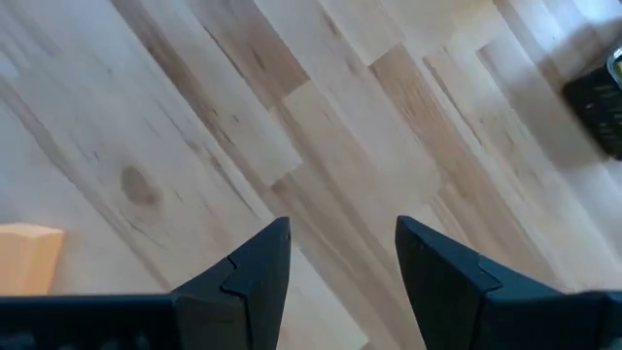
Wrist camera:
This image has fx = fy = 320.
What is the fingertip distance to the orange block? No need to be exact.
20 cm
